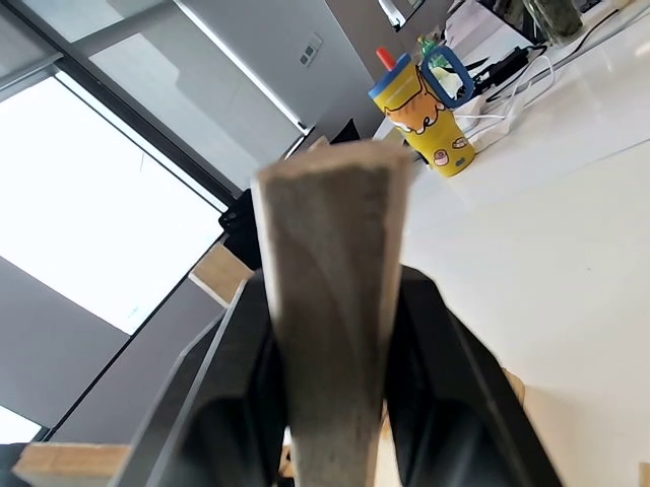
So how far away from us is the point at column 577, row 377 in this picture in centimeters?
20.8
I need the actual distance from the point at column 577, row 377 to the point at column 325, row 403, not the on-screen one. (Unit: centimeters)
22.3
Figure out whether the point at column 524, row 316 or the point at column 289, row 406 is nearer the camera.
point at column 289, row 406
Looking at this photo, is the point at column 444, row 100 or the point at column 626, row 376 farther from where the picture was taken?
point at column 444, row 100
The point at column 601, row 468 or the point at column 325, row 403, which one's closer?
point at column 325, row 403
